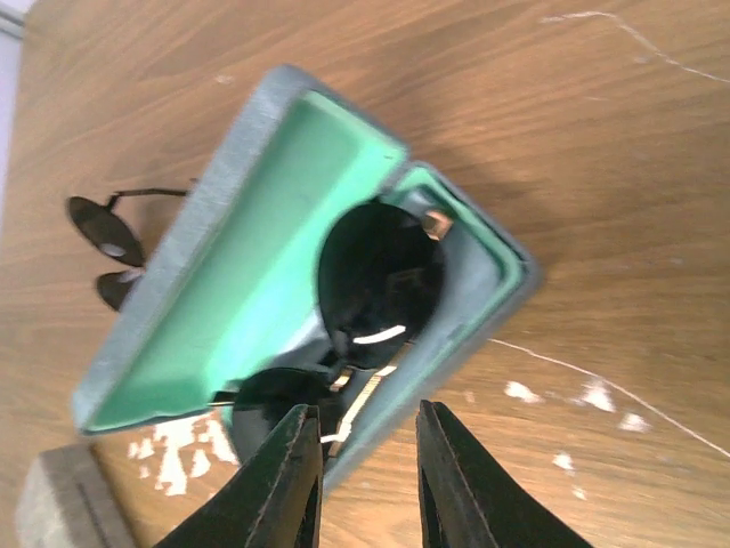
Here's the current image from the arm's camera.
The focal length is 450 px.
(1) Pick the nearer of the point at (78,241) and the point at (349,530).
Solution: Pretty sure it's the point at (349,530).
(2) Pick the nearer of the point at (64,255) and the point at (281,490).
Solution: Pretty sure it's the point at (281,490).
(3) Pick the nearer of the point at (624,328) and the point at (381,402).
Solution: Pretty sure it's the point at (624,328).
(4) 30 centimeters — is the point at (637,47) closer than that to the camera? Write 1 for yes and 0 for no.
Solution: 1
